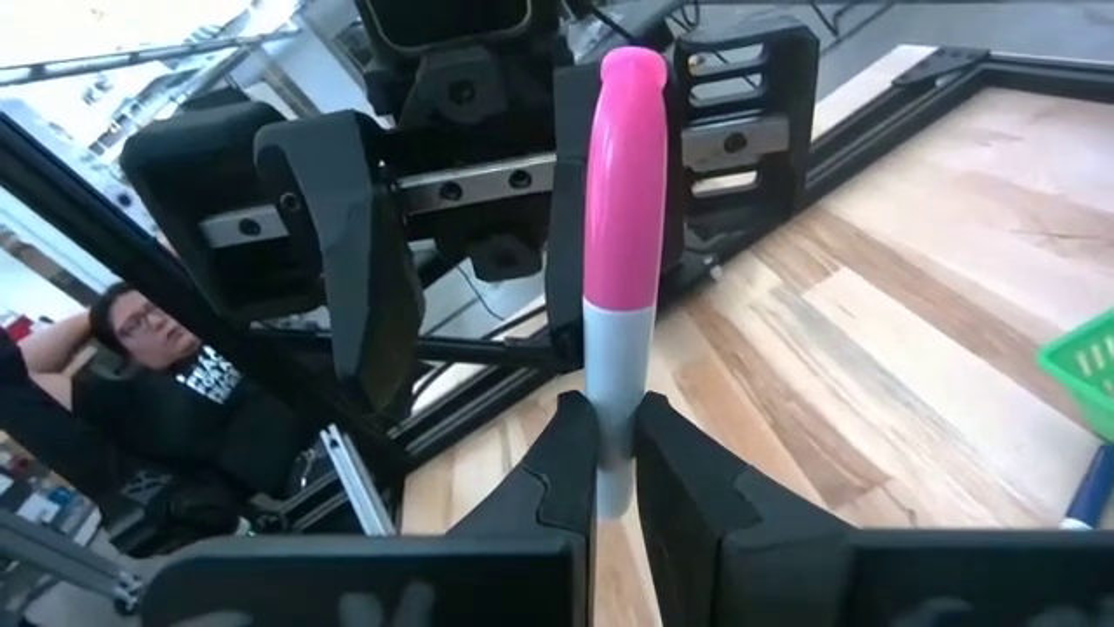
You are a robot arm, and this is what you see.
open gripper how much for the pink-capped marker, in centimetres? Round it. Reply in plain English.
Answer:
Edge to edge, the pink-capped marker spans 1 centimetre.
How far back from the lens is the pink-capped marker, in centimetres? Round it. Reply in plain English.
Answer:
The camera is separated from the pink-capped marker by 8 centimetres.
